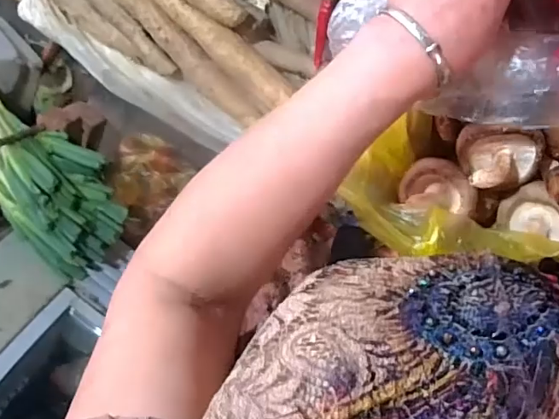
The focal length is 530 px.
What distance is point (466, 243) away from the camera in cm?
39.1

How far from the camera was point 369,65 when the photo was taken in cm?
27.7

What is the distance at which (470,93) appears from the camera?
0.323m

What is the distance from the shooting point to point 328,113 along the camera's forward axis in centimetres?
28.2

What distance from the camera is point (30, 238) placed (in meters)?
1.255

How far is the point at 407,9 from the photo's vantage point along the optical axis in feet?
0.893
